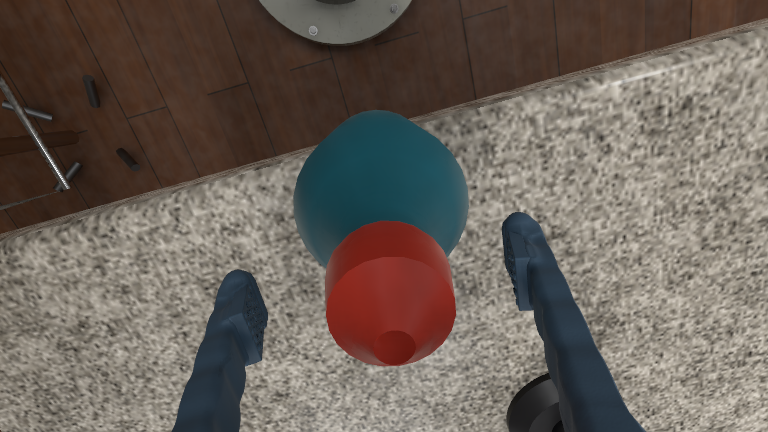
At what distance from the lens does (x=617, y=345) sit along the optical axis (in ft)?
0.921

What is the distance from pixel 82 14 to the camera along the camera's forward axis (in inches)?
39.24

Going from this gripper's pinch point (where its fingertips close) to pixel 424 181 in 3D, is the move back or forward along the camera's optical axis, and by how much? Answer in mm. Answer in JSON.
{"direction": "back", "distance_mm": 65}

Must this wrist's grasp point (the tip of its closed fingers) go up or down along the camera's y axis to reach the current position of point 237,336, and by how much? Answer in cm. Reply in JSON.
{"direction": "down", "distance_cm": 2.2}

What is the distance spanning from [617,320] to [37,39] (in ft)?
5.135

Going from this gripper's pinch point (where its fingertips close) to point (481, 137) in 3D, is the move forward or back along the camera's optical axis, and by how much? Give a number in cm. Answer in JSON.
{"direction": "forward", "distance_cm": 4.4}

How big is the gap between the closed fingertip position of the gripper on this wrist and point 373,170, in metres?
0.079

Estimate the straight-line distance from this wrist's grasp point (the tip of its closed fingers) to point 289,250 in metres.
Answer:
0.093

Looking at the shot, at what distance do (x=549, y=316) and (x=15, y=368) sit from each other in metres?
0.390

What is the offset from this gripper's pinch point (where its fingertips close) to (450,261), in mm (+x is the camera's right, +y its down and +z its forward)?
(51, 7, 74)

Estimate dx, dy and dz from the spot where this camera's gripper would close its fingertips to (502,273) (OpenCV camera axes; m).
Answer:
(0.091, 0.016, 0.079)

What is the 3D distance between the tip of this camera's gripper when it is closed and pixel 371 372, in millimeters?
149

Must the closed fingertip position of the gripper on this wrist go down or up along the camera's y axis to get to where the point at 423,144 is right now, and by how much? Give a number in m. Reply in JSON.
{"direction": "up", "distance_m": 0.053}

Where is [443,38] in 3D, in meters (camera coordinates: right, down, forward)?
(0.186, -0.555, 1.053)

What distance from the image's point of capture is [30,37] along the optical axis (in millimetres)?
1012

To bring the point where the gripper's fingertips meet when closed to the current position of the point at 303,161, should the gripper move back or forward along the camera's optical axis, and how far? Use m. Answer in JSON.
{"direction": "forward", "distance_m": 0.049}

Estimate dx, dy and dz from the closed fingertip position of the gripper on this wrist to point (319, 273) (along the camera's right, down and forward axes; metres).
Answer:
(-0.046, 0.016, 0.073)

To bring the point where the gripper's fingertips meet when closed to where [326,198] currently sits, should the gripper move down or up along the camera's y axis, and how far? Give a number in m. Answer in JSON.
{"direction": "up", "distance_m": 0.033}

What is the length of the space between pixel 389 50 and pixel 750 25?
94.8 cm

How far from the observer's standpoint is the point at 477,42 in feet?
3.478
